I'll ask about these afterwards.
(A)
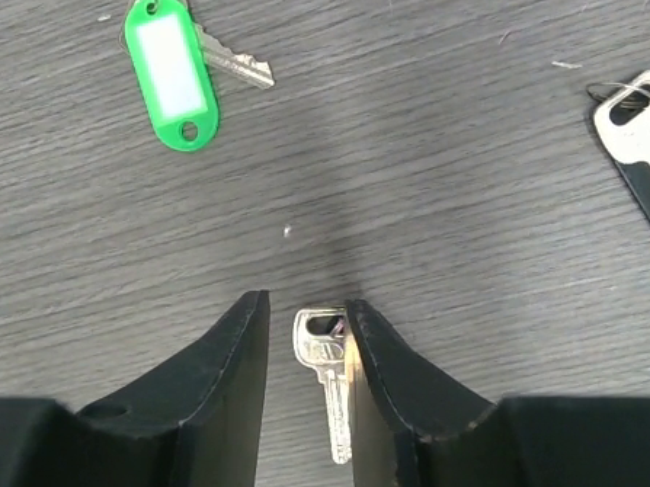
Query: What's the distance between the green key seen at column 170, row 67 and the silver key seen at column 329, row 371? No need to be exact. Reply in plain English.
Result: Just about 11 cm.
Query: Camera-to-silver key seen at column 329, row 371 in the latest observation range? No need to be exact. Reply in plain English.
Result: About 18 cm.
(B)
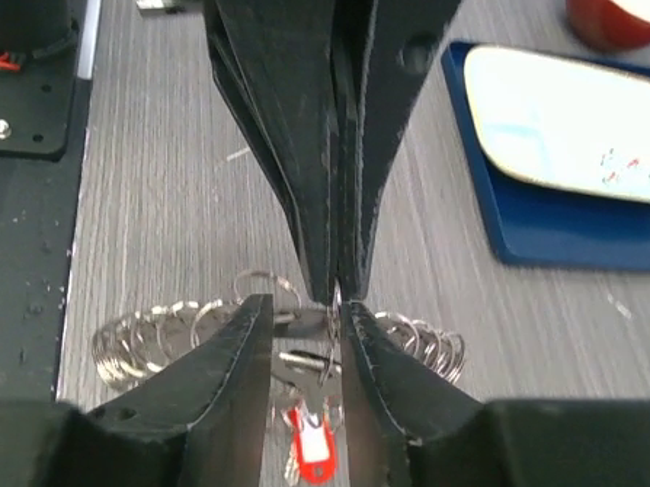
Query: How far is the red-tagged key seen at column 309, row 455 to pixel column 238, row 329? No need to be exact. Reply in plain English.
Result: Straight line: 21 cm.
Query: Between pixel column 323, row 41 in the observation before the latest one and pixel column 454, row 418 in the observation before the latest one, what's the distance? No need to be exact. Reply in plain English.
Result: Straight line: 13 cm.
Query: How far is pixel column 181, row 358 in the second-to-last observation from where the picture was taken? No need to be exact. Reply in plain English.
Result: Approximately 10 cm.
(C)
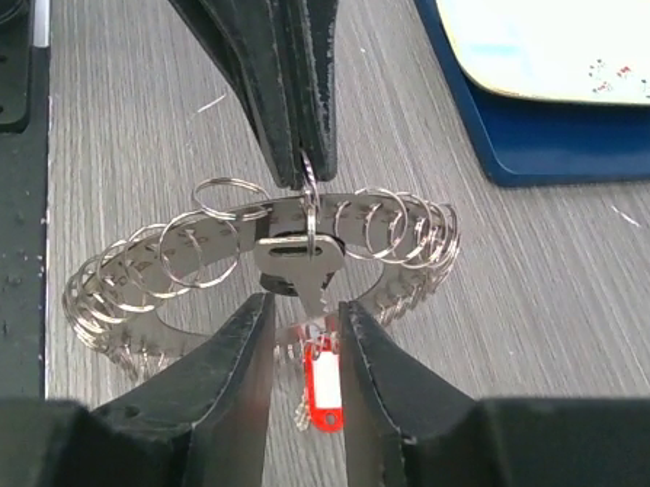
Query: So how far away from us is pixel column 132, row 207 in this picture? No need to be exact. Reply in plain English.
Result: It's roughly 32 cm from the lens.
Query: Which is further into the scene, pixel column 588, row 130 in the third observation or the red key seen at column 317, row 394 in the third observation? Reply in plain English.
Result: That would be pixel column 588, row 130 in the third observation.
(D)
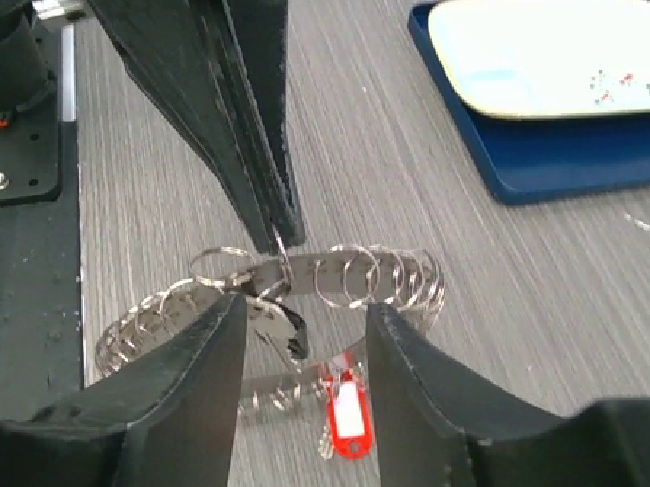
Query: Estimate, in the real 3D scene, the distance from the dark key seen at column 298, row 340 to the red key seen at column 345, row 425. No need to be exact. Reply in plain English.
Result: 13 cm
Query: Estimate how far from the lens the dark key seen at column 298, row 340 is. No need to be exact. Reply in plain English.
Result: The dark key seen at column 298, row 340 sits about 19 cm away.
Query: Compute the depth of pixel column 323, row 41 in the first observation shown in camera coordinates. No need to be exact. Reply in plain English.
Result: About 17 cm.
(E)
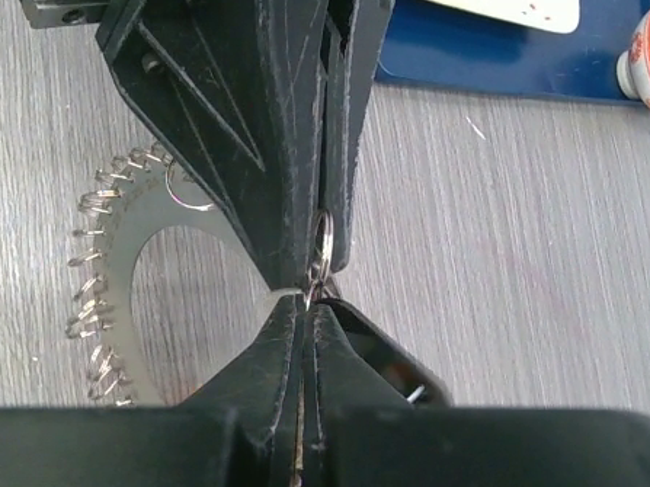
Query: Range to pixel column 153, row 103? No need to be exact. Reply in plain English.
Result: Somewhere near 15 cm.
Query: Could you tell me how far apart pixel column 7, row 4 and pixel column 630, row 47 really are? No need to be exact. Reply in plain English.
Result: Close to 48 cm.
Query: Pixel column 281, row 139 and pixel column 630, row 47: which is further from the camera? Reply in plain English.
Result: Pixel column 630, row 47 sits farther back.
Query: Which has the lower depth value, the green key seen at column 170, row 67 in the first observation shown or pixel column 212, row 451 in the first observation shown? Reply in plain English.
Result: Pixel column 212, row 451 in the first observation shown, I think.
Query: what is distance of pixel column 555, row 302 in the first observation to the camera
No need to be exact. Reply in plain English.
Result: 17 cm.
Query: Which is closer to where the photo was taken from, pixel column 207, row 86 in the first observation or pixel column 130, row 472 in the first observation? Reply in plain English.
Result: Pixel column 130, row 472 in the first observation is closest.
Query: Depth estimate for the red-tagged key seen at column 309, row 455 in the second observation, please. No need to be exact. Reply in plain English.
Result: 30 cm from the camera.
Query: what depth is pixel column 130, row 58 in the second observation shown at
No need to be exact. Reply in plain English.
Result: 40 cm.
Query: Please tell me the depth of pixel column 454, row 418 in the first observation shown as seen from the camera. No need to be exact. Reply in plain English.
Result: It's roughly 7 cm from the lens.
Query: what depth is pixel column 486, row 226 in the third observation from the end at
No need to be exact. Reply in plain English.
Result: Roughly 37 cm from the viewpoint.
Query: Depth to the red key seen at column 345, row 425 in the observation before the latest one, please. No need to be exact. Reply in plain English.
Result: Estimated at 30 cm.
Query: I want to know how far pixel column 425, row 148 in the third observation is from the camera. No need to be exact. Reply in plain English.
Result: Its depth is about 39 cm.
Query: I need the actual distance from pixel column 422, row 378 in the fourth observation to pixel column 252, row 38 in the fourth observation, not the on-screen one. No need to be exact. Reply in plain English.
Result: About 9 cm.
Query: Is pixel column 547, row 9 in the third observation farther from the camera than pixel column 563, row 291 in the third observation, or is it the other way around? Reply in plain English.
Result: It's pixel column 547, row 9 in the third observation.
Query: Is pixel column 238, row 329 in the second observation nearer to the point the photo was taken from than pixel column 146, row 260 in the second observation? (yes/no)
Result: yes
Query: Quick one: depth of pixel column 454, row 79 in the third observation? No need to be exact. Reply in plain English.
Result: It's roughly 41 cm from the lens.
